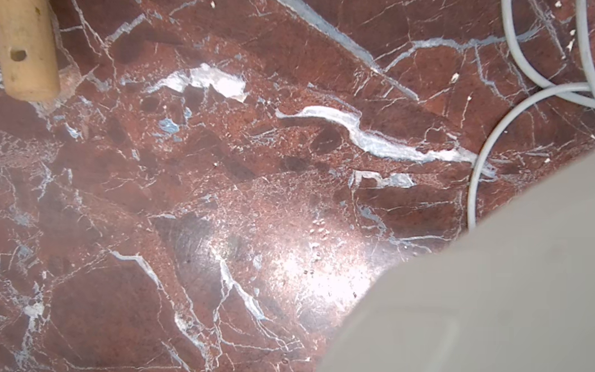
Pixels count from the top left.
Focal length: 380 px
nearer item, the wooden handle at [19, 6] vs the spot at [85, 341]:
The wooden handle at [19, 6]
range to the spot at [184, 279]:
23.6 cm
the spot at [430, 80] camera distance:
20.4 cm
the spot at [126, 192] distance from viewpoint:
22.5 cm
